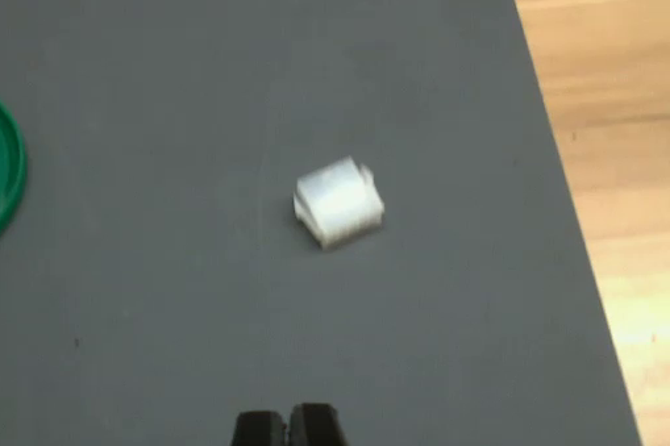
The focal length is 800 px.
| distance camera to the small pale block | 11 in |
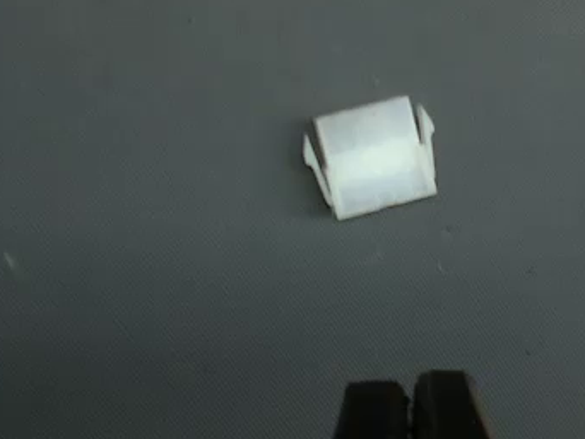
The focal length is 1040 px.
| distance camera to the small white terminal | 9 in |
